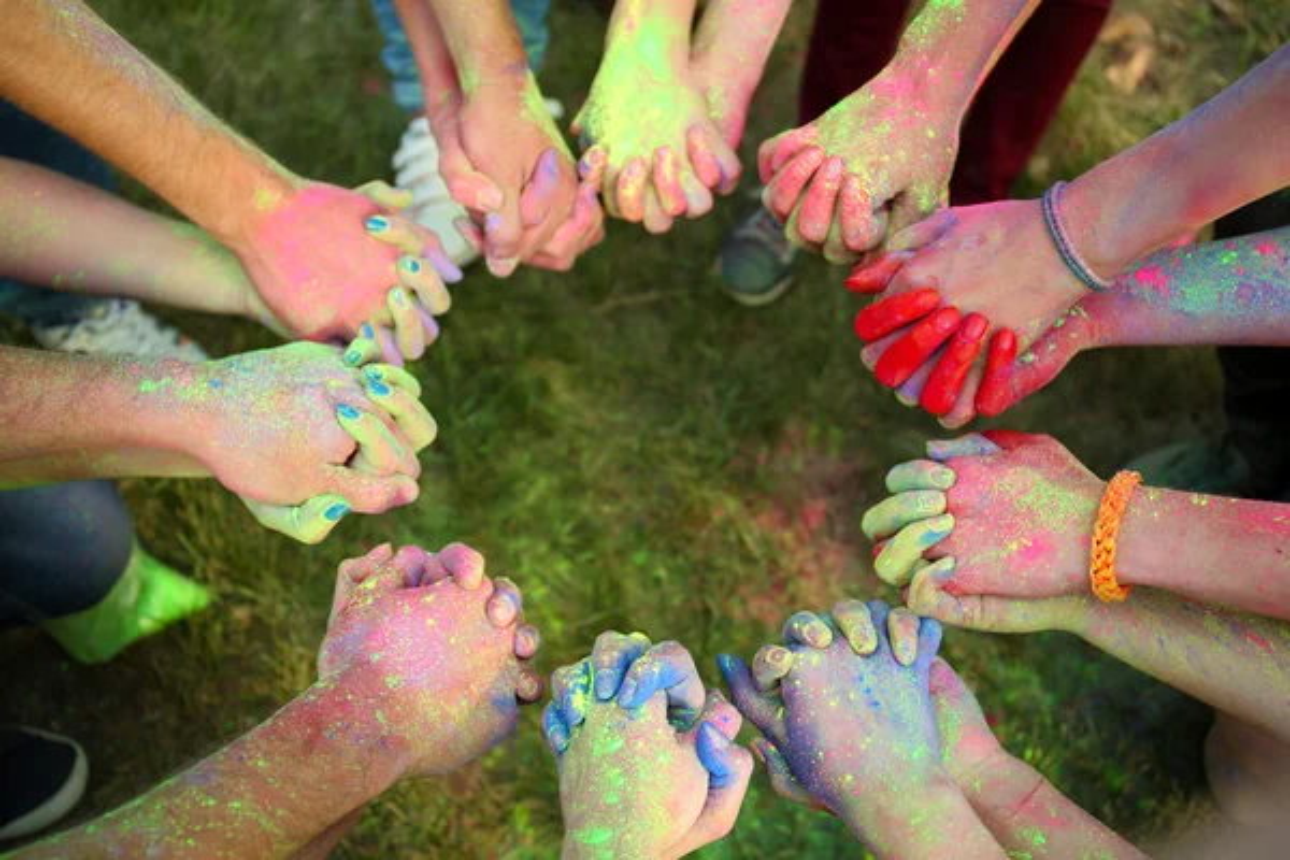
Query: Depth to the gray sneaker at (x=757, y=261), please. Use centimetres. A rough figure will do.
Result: 188 centimeters.
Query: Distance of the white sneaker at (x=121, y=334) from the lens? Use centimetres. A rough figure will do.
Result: 178 centimeters.
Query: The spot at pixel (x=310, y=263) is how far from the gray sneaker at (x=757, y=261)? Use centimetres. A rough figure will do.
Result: 52 centimeters.
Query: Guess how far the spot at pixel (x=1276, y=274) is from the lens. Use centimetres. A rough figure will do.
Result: 150 centimeters.
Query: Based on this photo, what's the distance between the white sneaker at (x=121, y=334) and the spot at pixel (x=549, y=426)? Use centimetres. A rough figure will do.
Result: 45 centimeters.
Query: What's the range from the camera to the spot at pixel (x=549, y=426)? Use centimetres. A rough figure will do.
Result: 188 centimeters.
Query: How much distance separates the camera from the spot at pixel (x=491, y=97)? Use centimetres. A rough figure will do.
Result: 163 centimeters.
